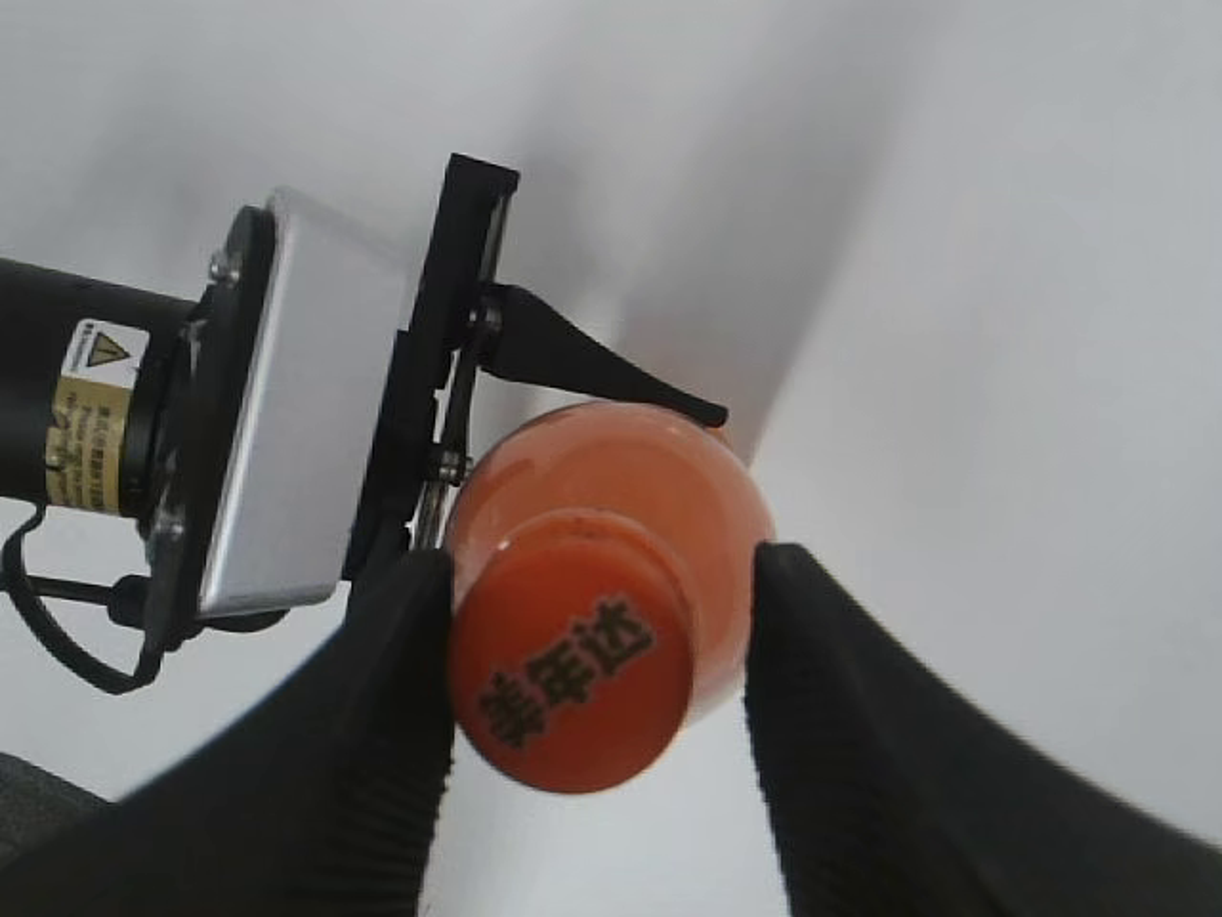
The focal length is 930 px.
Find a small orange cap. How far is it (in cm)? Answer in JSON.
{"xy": [569, 639], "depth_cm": 10.8}
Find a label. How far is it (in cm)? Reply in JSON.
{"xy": [100, 373], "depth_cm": 20.9}
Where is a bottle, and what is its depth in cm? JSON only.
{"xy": [604, 533], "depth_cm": 11.2}
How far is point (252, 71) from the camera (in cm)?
35.3
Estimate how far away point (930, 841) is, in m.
0.063
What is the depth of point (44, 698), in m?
0.369
